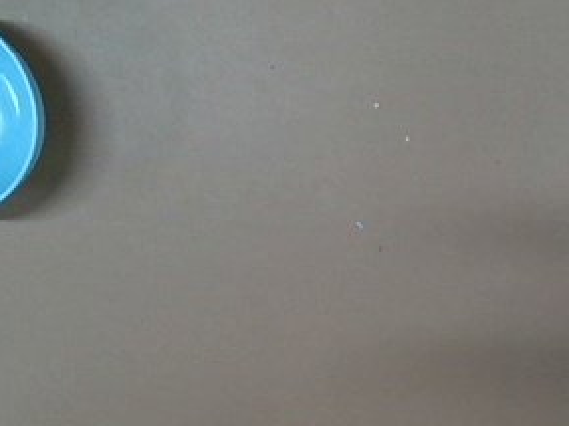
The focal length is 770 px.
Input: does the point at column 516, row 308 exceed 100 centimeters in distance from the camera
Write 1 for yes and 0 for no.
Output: 0
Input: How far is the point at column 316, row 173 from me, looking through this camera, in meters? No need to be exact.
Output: about 0.57 meters
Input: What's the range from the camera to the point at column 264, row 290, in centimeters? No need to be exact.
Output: about 58 centimeters
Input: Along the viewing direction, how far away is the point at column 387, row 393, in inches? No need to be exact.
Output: about 23 inches
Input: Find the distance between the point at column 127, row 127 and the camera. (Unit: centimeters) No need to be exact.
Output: about 58 centimeters
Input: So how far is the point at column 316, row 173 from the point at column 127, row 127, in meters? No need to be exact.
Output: about 0.14 meters
